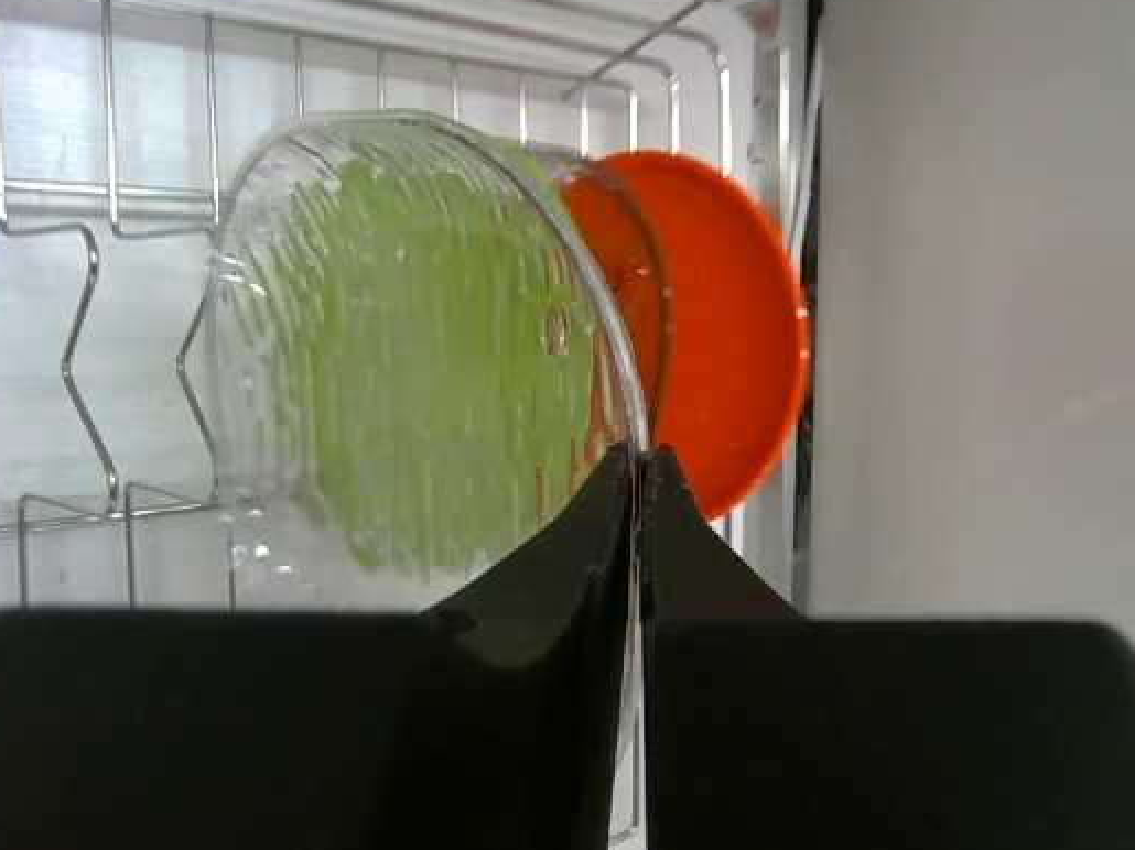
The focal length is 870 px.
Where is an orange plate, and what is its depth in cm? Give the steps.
Position in the image: (732, 344)
Edges: (687, 156), (753, 489)
Span in the image = sqrt((753 - 687)^2 + (489 - 156)^2) = 339 px
True span ≈ 12.6 cm
Depth = focal length * true span / span in the image = 870 * 12.6 / 339 = 32.3 cm
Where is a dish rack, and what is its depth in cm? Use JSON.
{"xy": [82, 298], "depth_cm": 29.7}
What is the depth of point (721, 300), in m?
0.33
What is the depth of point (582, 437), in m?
0.16
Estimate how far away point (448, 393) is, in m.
0.18
